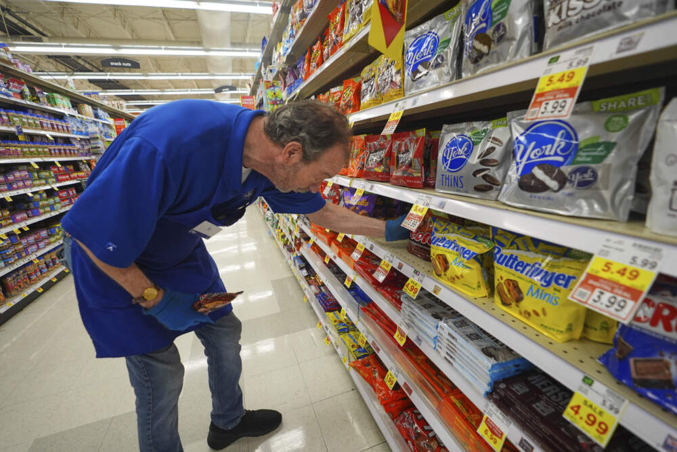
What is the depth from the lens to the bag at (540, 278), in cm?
59.3
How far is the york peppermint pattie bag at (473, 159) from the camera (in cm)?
71.7
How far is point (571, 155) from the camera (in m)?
0.50
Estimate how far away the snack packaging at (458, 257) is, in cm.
76.0
